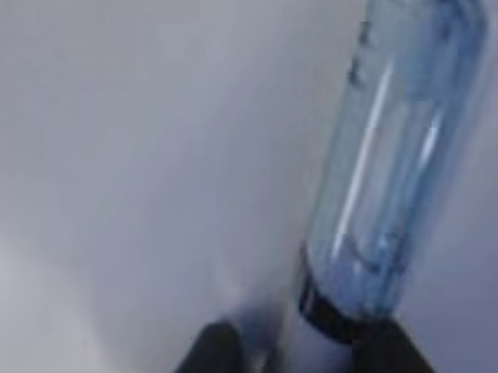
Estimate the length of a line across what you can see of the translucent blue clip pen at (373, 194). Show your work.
True size ≈ 1.5 cm
Edge pixels: (323, 179), (427, 210)
Apparent size = √((427 − 323)² + (210 − 179)²) = 109 px
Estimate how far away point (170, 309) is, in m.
0.121
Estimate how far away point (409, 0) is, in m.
0.100
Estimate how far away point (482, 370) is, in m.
0.120
